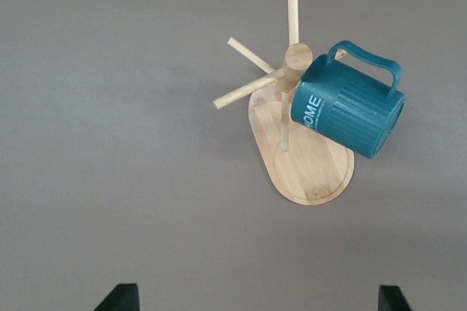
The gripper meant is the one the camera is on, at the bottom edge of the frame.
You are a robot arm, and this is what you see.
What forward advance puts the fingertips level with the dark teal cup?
About 9.7 inches
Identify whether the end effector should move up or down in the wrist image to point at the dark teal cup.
Up
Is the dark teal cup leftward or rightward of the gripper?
Right
